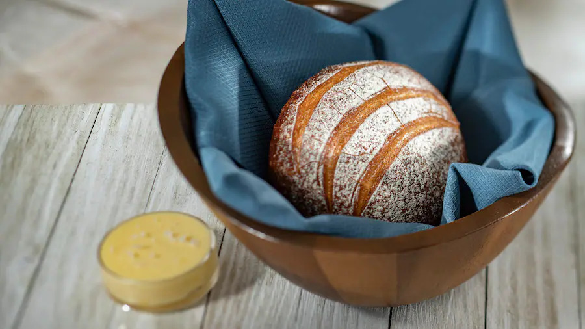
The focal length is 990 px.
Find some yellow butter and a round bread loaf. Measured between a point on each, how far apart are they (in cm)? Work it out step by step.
Yellow butter: at (158, 261), depth ≈ 60.5 cm
Round bread loaf: at (366, 145), depth ≈ 63.7 cm
Offset across the image ≈ 14.8 cm
Depth offset = 63.7 − 60.5 = 3.2 cm
Total distance = √(offset across the image² + depth offset²) = √(14.8² + 3.2²) = 15.1 cm
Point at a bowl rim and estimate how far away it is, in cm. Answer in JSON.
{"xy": [352, 245], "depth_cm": 55.9}
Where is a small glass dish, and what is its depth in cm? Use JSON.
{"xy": [165, 287], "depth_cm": 60.0}
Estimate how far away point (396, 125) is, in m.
0.646
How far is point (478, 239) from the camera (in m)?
0.590
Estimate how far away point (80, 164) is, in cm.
69.7
